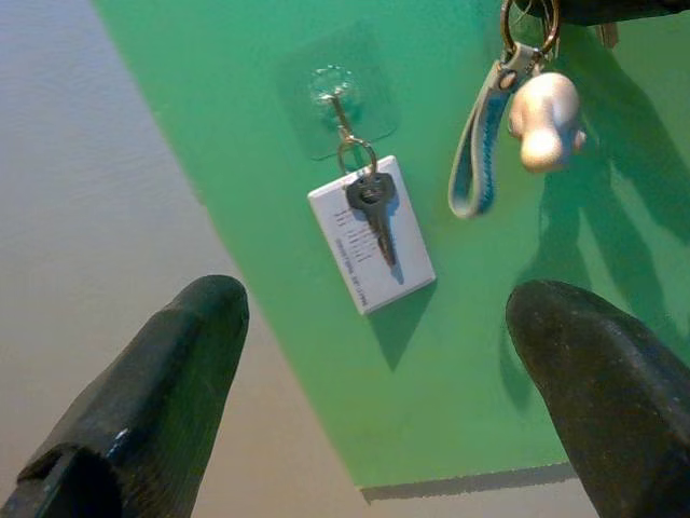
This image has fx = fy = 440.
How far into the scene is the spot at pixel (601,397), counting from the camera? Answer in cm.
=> 7.1 centimetres
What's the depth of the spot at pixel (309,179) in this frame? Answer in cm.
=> 22.2 centimetres
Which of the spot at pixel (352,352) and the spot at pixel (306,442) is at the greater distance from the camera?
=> The spot at pixel (306,442)
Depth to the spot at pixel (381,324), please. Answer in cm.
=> 26.5 centimetres
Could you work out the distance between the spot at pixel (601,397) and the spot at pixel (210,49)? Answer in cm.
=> 20.1 centimetres
